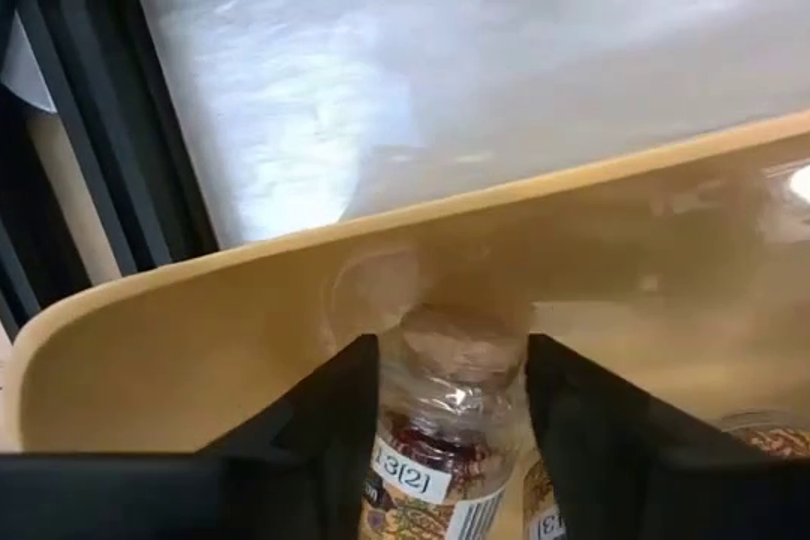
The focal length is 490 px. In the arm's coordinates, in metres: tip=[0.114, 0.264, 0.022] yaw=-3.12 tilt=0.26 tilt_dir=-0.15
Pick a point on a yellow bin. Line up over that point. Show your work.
Yellow bin: at (690, 254)
Where the gripper would land: (457, 358)
Error right in the picture ≈ 0.050 m
Error up in the picture ≈ 0.022 m
Picture right, in the arm's axes = (cos(yaw), sin(yaw)) = (cos(-3.12), sin(-3.12)) = (-1.000, -0.022)
Picture up, in the arm's axes = (-sin(yaw), cos(yaw)) = (0.022, -1.000)
Move = error right × picture right + error up × picture up = 0.050 × (-1.000, -0.022) + 0.022 × (0.022, -1.000) = (-0.050, -0.023) m
New position = tip + move = (0.114, 0.264) + (-0.050, -0.023) = (0.064, 0.241) m
Distance to move = √((-0.050)² + (-0.023)²) = 0.055 m
Already lined up (within 0.02 m)? 0.055 ≥ 0.02, so no
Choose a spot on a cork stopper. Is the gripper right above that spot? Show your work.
Cork stopper: at (464, 344)
Where the gripper would land: (457, 358)
Error right in the picture ≈ 0.002 m
Error up in the picture ≈ 0.006 m
Picture right, in the arm's axes = (cos(yaw), sin(yaw)) = (cos(-3.12), sin(-3.12)) = (-1.000, -0.022)
Picture up, in the arm's axes = (-sin(yaw), cos(yaw)) = (0.022, -1.000)
Move = error right × picture right + error up × picture up = 0.002 × (-1.000, -0.022) + 0.006 × (0.022, -1.000) = (-0.002, -0.006) m
New position = tip + move = (0.114, 0.264) + (-0.002, -0.006) = (0.112, 0.258) m
Distance to move = √((-0.002)² + (-0.006)²) = 0.006 m
Lined up (within 0.02 m)? 0.006 < 0.02, so yes
